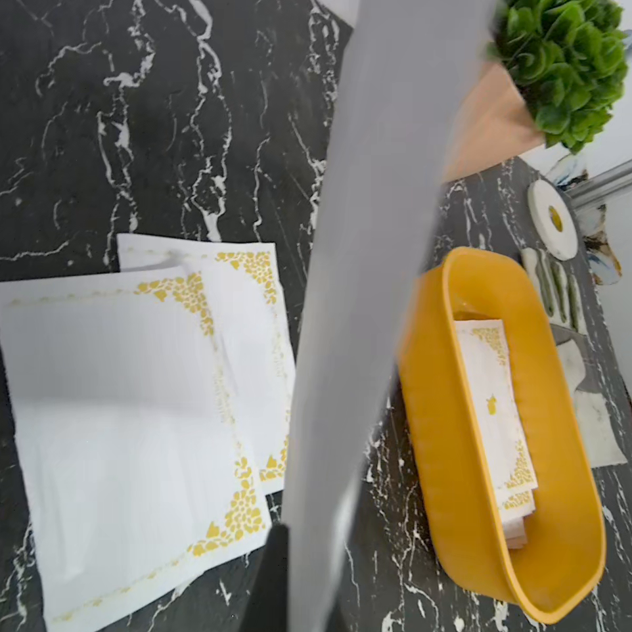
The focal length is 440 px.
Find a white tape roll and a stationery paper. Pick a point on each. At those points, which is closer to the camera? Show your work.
White tape roll: pixel (550, 213), depth ≈ 66.9 cm
Stationery paper: pixel (147, 506), depth ≈ 20.2 cm
Compare the depths: 20.2 < 66.9
Answer: stationery paper
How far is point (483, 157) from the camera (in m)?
0.411
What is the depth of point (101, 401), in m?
0.204
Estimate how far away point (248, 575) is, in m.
0.233
